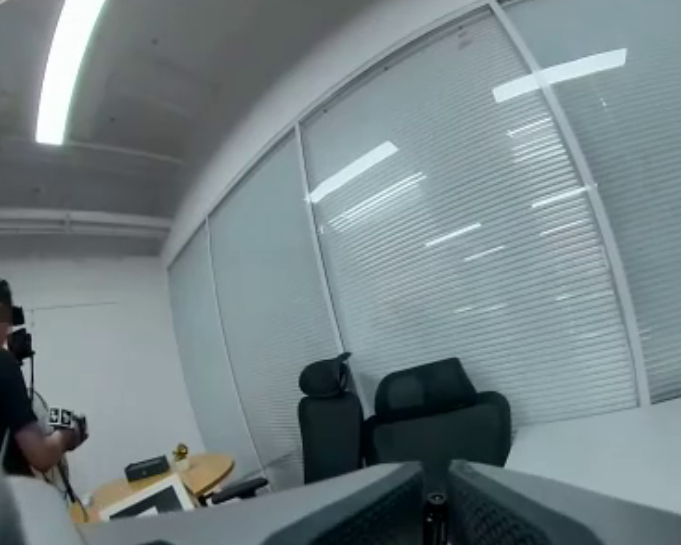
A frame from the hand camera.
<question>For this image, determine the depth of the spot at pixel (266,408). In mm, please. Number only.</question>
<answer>1676</answer>
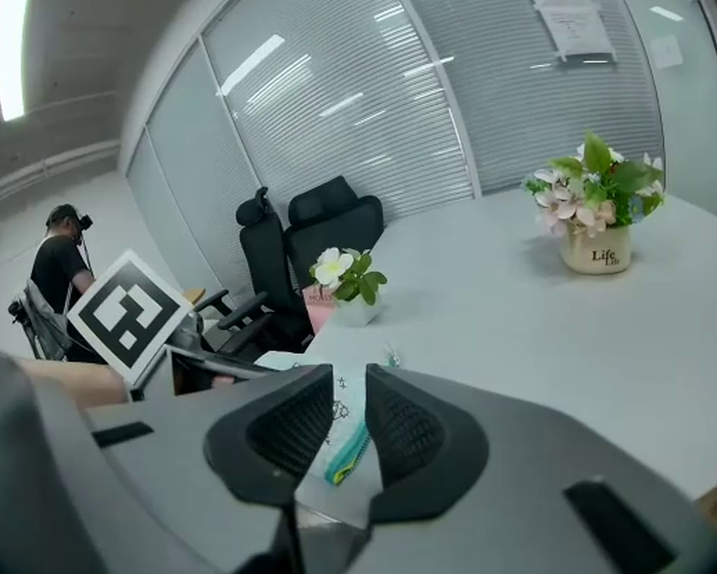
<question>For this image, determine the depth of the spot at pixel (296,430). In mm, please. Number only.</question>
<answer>78</answer>
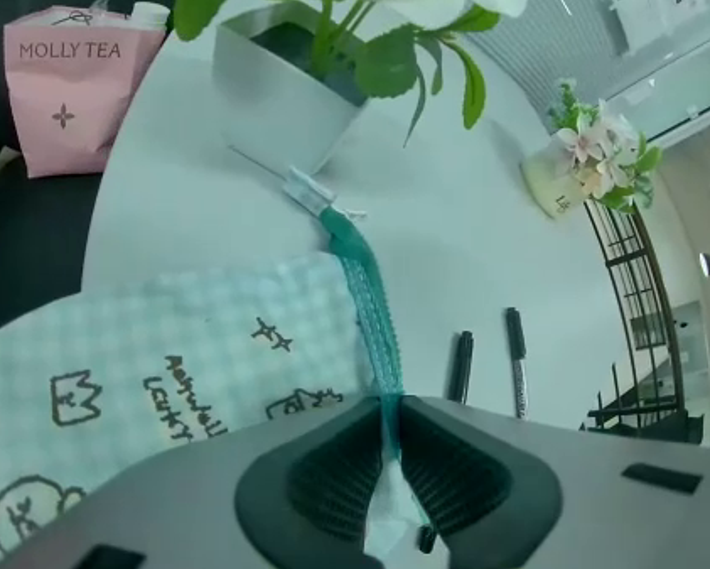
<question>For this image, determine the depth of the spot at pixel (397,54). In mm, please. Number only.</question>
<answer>57</answer>
